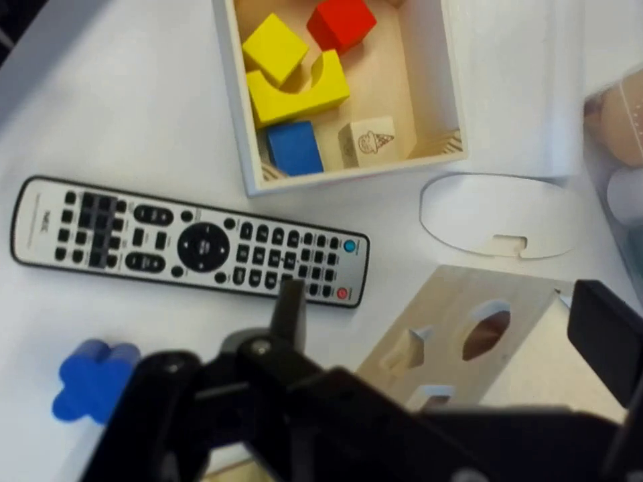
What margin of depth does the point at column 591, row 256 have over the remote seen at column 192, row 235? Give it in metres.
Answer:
0.097 m
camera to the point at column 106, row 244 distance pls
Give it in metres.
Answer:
0.285 m
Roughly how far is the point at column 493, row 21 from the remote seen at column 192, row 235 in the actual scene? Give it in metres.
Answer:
0.266 m
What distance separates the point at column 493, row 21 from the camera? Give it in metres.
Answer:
0.358 m
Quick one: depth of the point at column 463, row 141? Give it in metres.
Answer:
0.298 m
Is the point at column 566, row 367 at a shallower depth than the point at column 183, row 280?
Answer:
Yes
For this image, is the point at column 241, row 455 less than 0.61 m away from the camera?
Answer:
Yes
